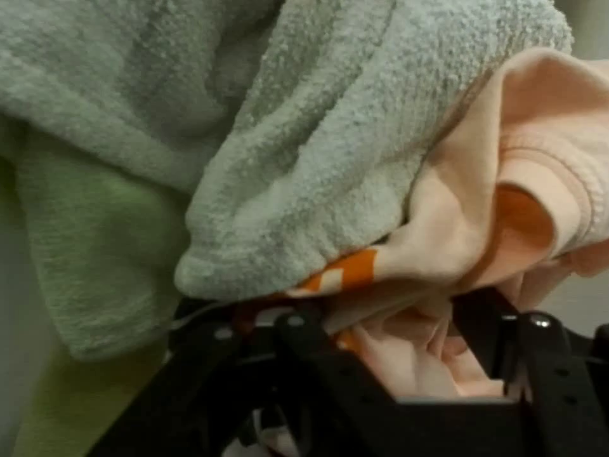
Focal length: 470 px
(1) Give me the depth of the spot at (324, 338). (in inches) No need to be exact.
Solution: The depth is 5 inches.
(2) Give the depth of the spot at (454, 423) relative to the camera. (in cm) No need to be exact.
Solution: It's roughly 9 centimeters from the lens.
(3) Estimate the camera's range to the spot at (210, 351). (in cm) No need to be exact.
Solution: It's about 11 centimeters away.
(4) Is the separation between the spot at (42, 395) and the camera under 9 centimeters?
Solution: No.
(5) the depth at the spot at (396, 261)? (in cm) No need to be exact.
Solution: It's about 12 centimeters away.
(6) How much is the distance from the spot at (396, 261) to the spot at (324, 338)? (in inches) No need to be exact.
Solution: Best guess: 1 inch.
